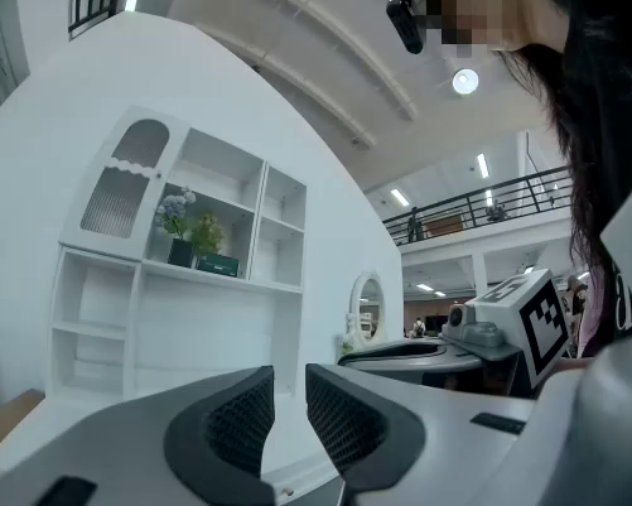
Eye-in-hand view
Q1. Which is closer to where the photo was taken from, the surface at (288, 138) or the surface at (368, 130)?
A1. surface at (288, 138)

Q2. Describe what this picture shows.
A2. A gripper's two dark-padded jaws are in front of a white shelving unit holding plants and a green box, with an oval mirror, a person with long dark hair and a railed upper floor also in view.

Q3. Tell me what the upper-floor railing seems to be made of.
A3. Dark-painted metal

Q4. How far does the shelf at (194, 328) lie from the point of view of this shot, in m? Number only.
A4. 0.71

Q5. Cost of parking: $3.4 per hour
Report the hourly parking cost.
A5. Parking costs $3.4 per hour.

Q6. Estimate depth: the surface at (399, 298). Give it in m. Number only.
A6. 2.31

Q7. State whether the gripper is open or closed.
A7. The gripper is open.

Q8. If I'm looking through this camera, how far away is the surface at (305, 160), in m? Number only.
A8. 1.59

